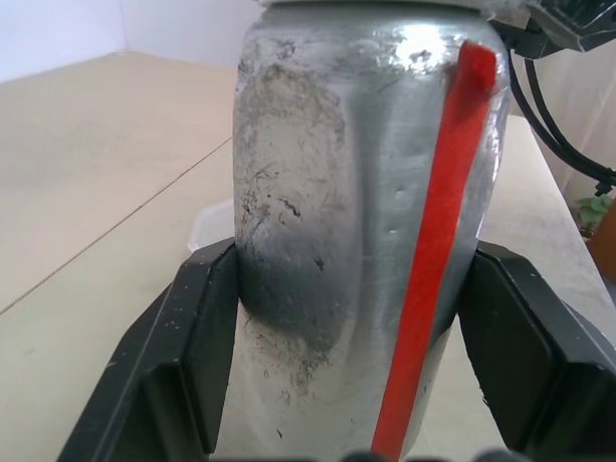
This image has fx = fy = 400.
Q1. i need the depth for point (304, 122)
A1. 67 millimeters.

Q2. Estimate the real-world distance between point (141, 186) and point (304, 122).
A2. 306 millimeters.

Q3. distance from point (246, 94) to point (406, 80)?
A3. 30 millimeters.

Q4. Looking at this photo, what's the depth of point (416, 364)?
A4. 82 millimeters.

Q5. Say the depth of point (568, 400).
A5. 61 millimeters.

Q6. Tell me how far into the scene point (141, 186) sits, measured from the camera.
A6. 337 millimeters.

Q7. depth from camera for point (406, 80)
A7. 60 millimeters.

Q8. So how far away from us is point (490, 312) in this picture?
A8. 75 millimeters.

